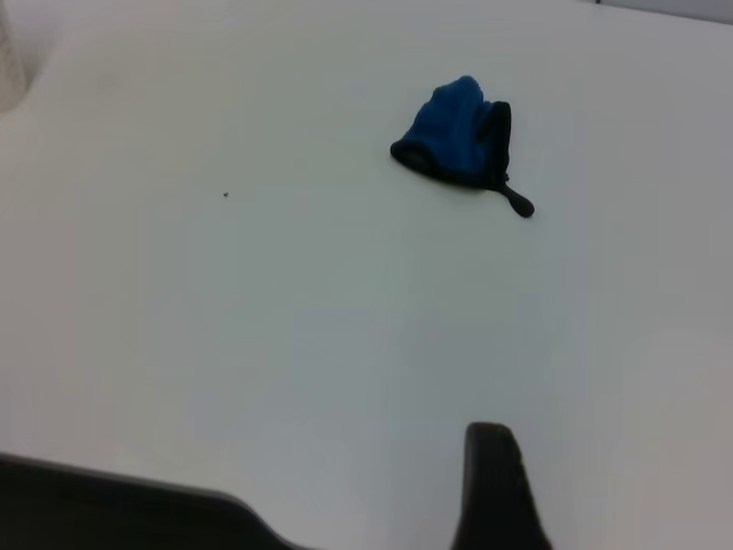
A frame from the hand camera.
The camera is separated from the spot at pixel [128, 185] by 61.0cm.
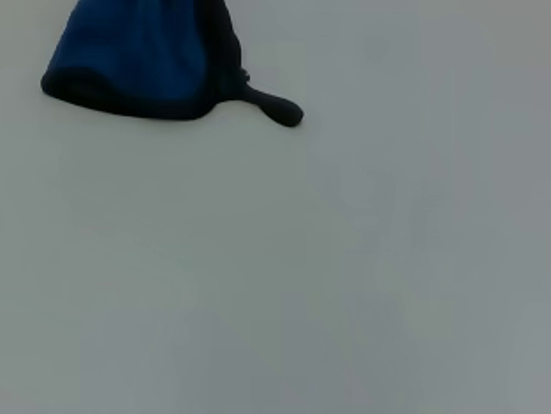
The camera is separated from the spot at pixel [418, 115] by 63.1cm.
